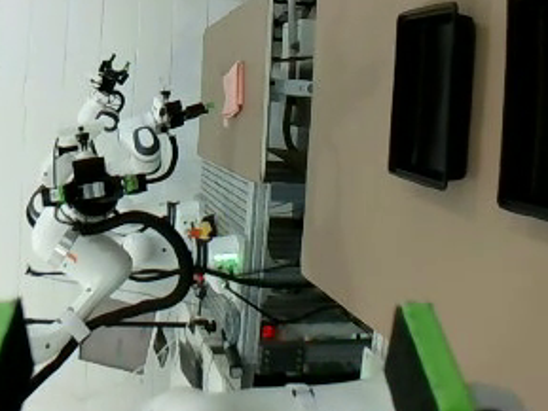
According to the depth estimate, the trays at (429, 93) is 0.75 m from the camera.
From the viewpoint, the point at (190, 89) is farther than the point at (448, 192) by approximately 2.95 m.
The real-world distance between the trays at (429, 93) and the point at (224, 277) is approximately 1.42 m.
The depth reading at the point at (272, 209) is 2.28 m.
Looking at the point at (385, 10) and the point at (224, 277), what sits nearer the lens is the point at (385, 10).
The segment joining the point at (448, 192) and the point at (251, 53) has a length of 1.55 m.
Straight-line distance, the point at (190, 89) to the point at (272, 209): 1.59 m.
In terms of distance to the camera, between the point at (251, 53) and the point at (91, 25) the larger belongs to the point at (91, 25).
